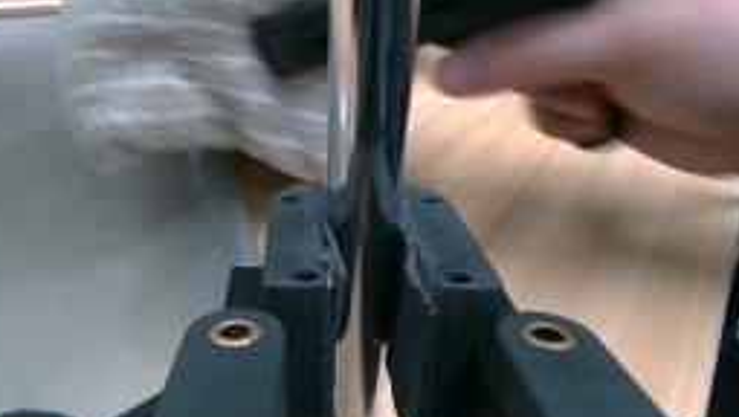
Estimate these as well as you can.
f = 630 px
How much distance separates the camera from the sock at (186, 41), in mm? About 230mm.
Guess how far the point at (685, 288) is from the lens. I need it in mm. That's 276mm.
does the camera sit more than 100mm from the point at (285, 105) yes
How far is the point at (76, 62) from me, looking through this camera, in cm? It's roughly 22.3cm from the lens.
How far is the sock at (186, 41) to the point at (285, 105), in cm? The distance is about 4.4cm.
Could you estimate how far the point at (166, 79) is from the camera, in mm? 231mm, roughly.
